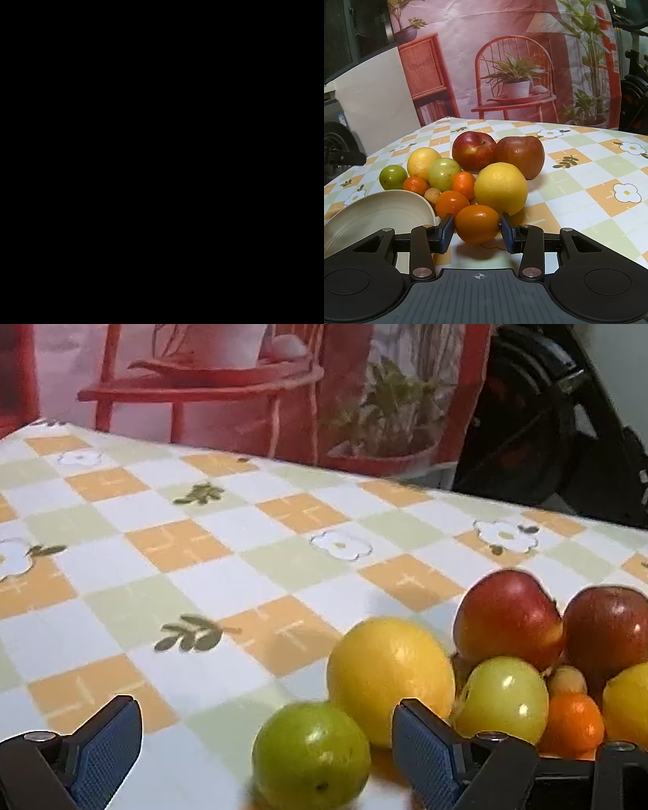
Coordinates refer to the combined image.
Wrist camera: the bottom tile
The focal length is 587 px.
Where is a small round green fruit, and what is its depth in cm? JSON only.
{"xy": [312, 758], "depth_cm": 20.1}
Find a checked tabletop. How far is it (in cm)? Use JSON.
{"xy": [88, 606], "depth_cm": 32.1}
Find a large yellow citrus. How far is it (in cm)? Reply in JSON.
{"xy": [389, 668], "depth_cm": 23.4}
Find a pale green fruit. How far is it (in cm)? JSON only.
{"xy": [502, 700], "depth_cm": 23.5}
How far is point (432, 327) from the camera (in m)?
1.108
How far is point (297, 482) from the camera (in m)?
0.496
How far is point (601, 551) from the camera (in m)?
0.455
